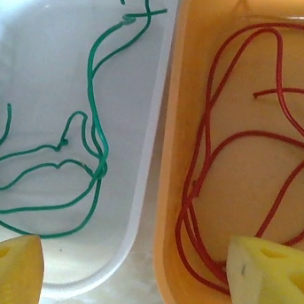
Forward distance along the gripper's axis, fingertips to the orange tray seen at (x=168, y=198)? No need to be exact. Spell it out. -> nine centimetres
Tell me the sideways offset of the orange tray seen at (x=168, y=198) relative to the end effector. No need to be exact. Spell it out. -> right: two centimetres
